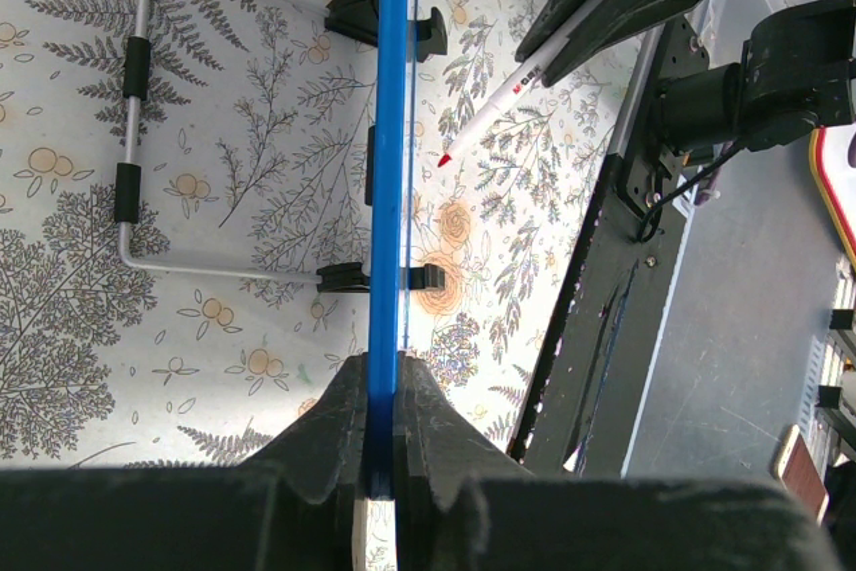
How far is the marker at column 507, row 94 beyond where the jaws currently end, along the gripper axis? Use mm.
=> 149 mm more.
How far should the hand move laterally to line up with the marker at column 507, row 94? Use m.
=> Roughly 0.050 m to the right for the marker at column 507, row 94.
